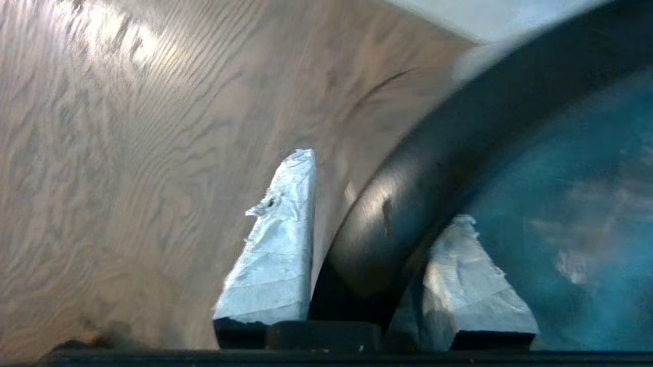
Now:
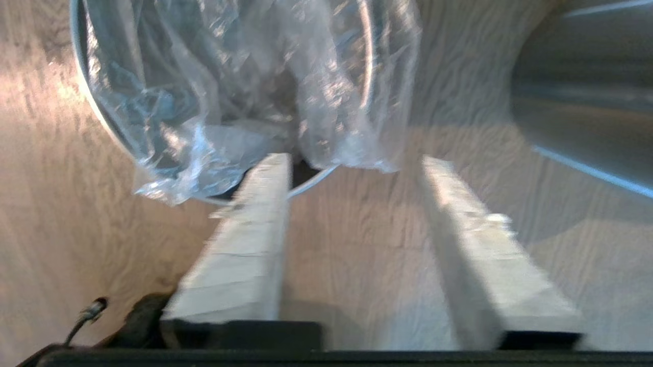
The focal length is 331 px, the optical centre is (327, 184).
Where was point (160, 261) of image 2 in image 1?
[97, 299]
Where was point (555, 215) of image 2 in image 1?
out of view
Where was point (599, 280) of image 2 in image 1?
out of view
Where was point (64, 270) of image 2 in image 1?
out of view
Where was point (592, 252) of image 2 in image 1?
out of view
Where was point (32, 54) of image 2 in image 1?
out of view
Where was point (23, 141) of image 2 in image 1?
out of view
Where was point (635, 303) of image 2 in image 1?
out of view
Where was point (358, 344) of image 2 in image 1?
out of view
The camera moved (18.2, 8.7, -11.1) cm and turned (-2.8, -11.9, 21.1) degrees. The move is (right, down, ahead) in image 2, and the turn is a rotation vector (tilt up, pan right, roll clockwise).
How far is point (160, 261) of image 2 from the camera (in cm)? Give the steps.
In image 1: (97, 299)
Lens distortion: small
Without the rotation = (97, 299) rotated by (2.8, 11.9, -21.1) degrees = (234, 326)
Parallax in x = 234 − 160 = 74 px
Pixels from centre = 234 − 327 = -93 px
Depth = (focal length × move right − pixels from centre × move ahead) / parallax = (331 × 18.2 − (-93) × (-11.1)) / 74 = (6024.2 − 1032.3) / 74 = 4991.9 / 74 = 67.5 cm
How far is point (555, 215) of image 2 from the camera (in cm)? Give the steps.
In image 1: out of view, so can't triangulate
Depth ≈ 50.3 cm
